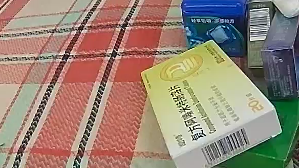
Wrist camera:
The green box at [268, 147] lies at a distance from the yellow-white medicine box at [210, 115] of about 4.1 centimeters.
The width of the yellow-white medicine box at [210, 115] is 6.3 centimeters.
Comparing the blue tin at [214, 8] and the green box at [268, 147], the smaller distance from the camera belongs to the green box.
